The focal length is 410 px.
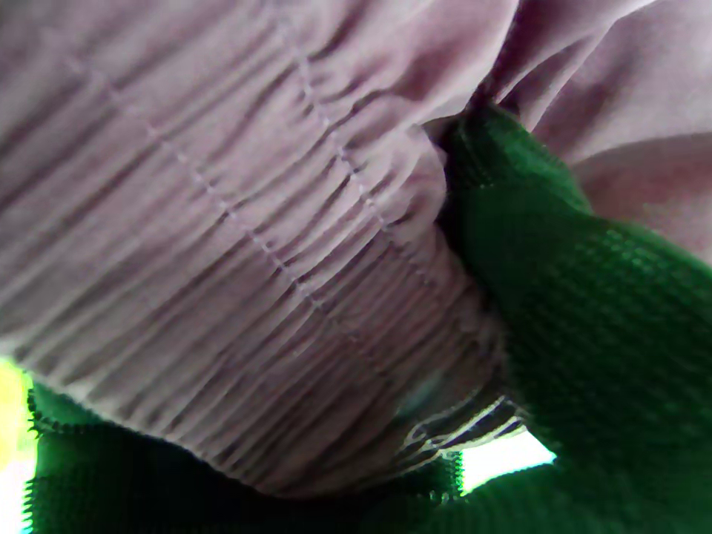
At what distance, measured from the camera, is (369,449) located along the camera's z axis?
0.081 m

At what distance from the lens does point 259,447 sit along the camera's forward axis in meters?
0.074

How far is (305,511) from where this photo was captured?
0.078 meters

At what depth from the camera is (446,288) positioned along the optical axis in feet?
0.263

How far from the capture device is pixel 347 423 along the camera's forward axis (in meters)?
0.079

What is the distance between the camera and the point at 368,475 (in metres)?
0.082

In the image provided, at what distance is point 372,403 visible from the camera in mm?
80
